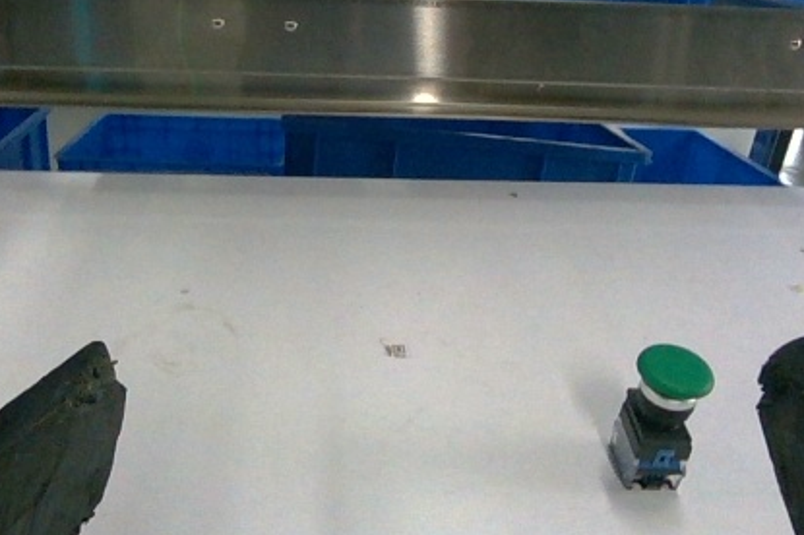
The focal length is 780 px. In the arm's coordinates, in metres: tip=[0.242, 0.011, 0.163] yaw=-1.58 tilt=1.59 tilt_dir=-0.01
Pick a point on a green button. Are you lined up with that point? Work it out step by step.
Green button: pixel (663, 409)
Where the gripper would land if lowered straight down: below the picture
Offset right in the picture ≈ 0.140 m
Offset up in the picture ≈ 0.207 m
Picture right, in the arm's axes = (cos(yaw), sin(yaw)) = (cos(-1.58), sin(-1.58)) = (-0.009, -1.000)
Picture up, in the arm's axes = (-sin(yaw), cos(yaw)) = (1.000, -0.009)
Move = offset right × picture right + offset up × picture up = 0.140 × (-0.009, -1.000) + 0.207 × (1.000, -0.009) = (0.206, -0.142) m
Target = tip + move = (0.242, 0.011) + (0.206, -0.142) = (0.448, -0.131) m
Length of the move = √(0.206² + (-0.142)²) = 0.250 m
Lined up (within 0.02 m)? 0.250 ≥ 0.02, so no
